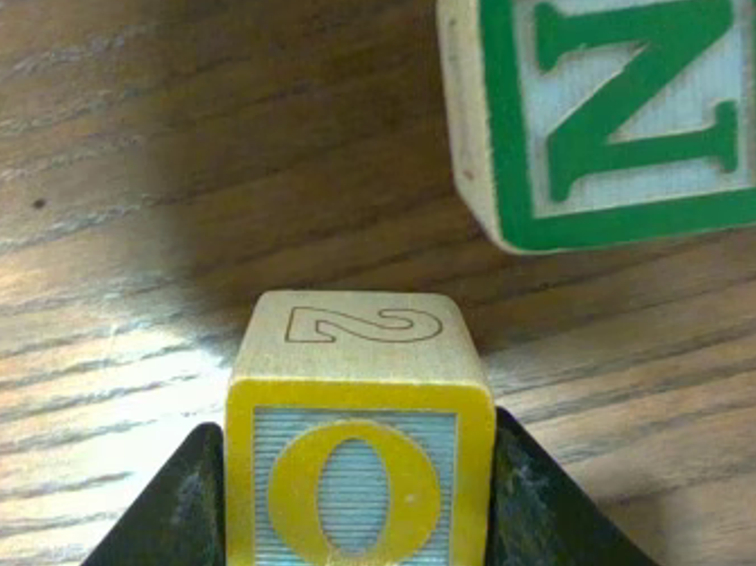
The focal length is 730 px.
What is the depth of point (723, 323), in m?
0.110
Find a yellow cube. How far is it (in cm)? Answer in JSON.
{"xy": [357, 404], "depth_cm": 8.3}
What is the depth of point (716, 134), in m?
0.072
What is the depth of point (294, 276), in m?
0.109
